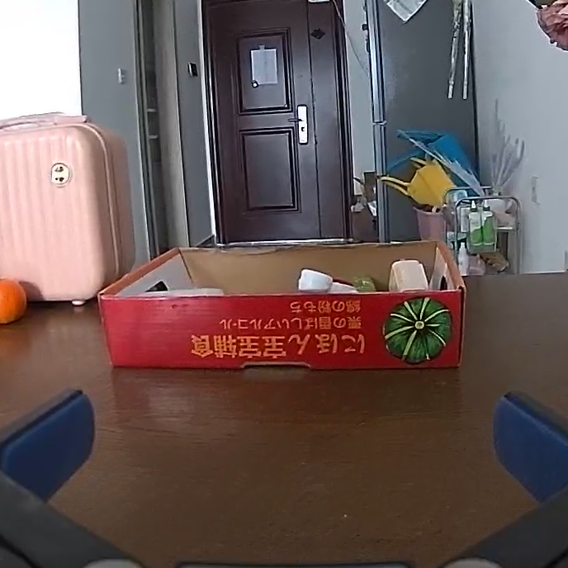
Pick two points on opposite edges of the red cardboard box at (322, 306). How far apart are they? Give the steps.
Physical span: about 32.3 cm
Endpoints: (101, 310), (463, 304)
Span in pixels = sqrt((463 - 101)^2 + (310 - 304)^2) = 362 px
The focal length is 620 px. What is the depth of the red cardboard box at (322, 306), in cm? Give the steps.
Distance from the camera = focal length * physical span / span in pixels = 620 * 32.3 / 362 = 55.3 cm
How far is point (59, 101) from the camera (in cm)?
290.7
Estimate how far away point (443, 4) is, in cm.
302.2
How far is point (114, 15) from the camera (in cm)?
329.4
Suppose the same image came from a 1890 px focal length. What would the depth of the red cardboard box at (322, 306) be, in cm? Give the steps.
Distance from the camera = focal length * physical span / span in pixels = 1890 * 32.3 / 362 = 168.6 cm
